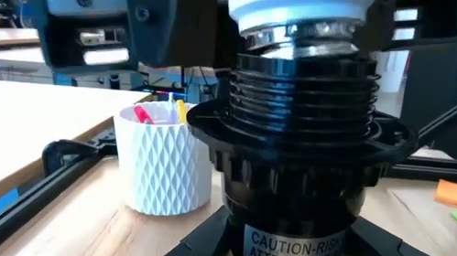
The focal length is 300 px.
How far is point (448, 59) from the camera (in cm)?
249.8
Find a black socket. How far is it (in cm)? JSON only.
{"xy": [299, 174], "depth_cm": 6.2}
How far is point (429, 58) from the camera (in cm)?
275.9
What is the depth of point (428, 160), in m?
0.570
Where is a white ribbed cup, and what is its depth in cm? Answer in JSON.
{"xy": [163, 165], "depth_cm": 34.4}
